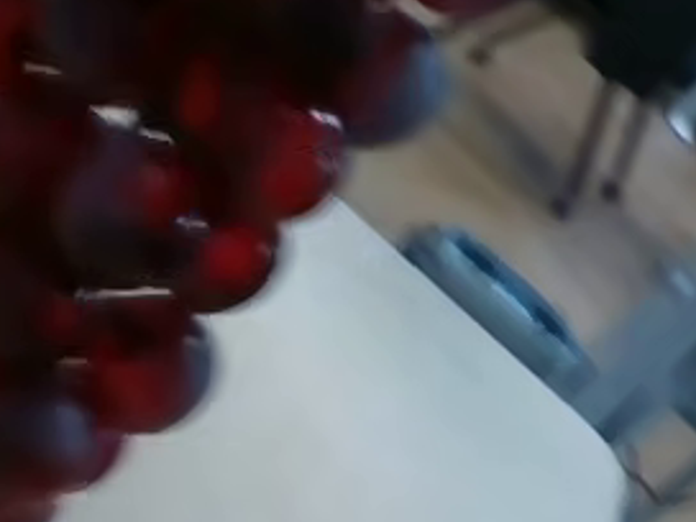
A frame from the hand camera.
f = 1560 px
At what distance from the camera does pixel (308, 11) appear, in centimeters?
Approximately 15.3 cm.
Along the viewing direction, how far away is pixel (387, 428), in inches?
That's 25.9 in.
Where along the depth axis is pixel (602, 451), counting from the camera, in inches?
Close to 31.7 in.
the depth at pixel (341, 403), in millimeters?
Estimated at 646 mm.
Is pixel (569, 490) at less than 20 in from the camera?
no
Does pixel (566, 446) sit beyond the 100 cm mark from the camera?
no
